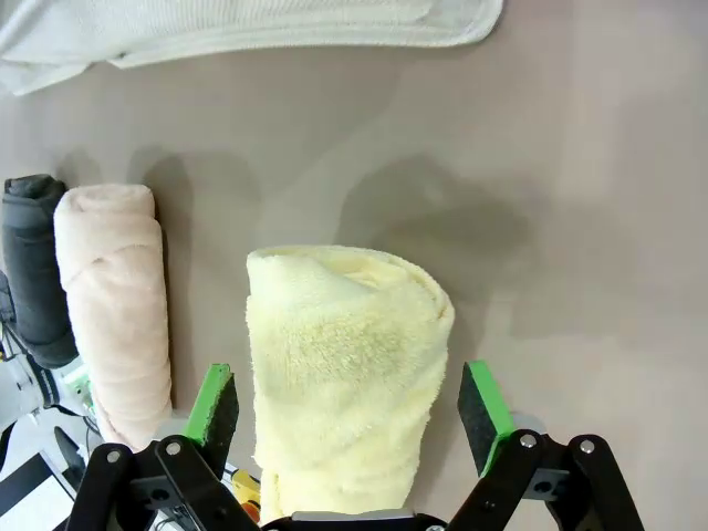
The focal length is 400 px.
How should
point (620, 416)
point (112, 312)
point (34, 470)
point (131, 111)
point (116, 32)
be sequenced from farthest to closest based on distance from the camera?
1. point (34, 470)
2. point (131, 111)
3. point (112, 312)
4. point (620, 416)
5. point (116, 32)

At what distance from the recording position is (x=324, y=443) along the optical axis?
14.5 cm

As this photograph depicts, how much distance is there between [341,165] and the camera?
0.19 metres

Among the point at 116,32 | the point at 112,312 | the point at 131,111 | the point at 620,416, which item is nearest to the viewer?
the point at 116,32

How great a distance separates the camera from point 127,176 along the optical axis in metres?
0.27

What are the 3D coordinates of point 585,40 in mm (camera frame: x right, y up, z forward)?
(93, 95, 124)

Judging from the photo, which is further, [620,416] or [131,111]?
[131,111]

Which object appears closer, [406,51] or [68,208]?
[406,51]

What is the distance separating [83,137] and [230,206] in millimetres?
203

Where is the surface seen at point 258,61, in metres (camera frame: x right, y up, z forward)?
(-0.053, 0.116, 0.193)

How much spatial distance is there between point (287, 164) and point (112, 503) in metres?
0.17

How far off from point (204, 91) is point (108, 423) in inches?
10.08

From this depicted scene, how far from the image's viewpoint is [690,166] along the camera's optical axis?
118 mm

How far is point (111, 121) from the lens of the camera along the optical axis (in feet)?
0.87

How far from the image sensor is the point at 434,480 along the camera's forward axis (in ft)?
0.71

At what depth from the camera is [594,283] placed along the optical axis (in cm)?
15.1

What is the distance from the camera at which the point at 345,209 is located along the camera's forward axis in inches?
7.69

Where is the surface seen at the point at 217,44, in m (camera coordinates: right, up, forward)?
(-0.075, 0.125, 0.184)

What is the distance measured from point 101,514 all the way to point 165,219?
9.01 inches

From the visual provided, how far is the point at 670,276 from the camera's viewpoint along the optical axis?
0.13 m

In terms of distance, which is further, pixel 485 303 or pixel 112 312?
pixel 112 312

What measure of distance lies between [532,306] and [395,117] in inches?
4.10

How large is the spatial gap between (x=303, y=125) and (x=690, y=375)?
0.744 ft
